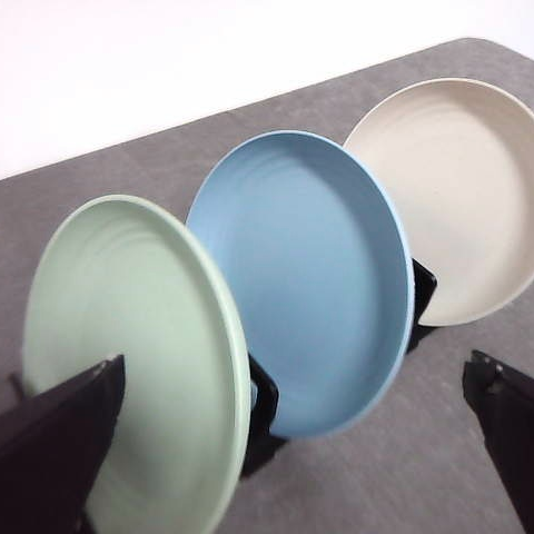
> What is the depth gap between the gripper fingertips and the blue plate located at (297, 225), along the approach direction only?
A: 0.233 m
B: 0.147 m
A: 0.233 m
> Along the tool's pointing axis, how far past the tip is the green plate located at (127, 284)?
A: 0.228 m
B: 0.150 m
B: 0.150 m
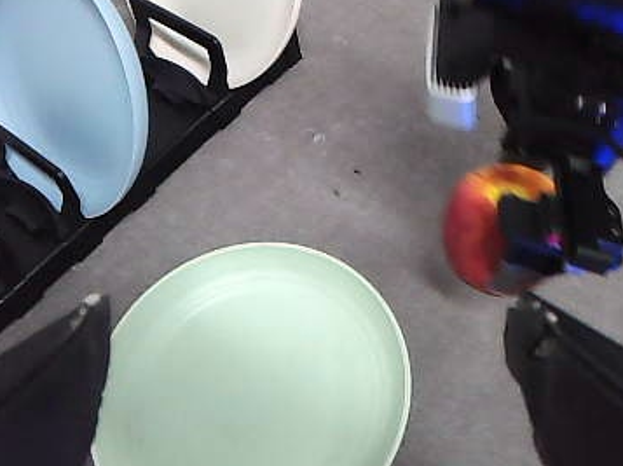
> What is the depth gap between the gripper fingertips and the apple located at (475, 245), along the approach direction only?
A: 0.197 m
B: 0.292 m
B: 0.292 m
